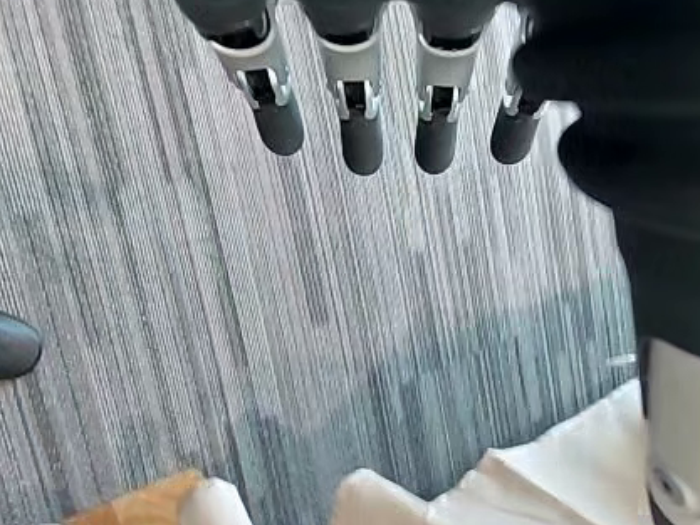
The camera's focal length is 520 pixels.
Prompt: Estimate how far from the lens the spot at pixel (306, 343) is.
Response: Close to 75 centimeters.

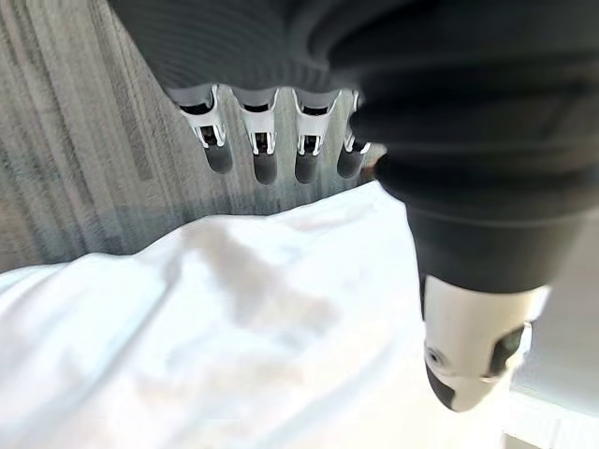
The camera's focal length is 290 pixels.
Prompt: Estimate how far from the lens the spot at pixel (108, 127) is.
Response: Close to 59 centimeters.

